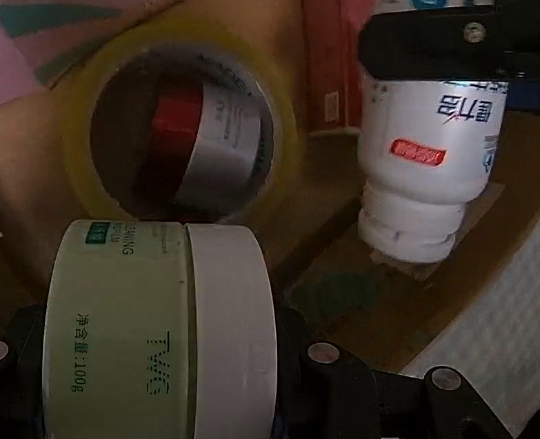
Out of the spot at pixel (x=190, y=406) and the spot at pixel (x=256, y=276), the one further from the camera is the spot at pixel (x=256, y=276).
Of the spot at pixel (x=345, y=312) and the spot at pixel (x=383, y=243), the lower depth value goes to the spot at pixel (x=383, y=243).
Of the spot at pixel (x=14, y=70) and the spot at pixel (x=72, y=413), the more remote from the camera is the spot at pixel (x=14, y=70).
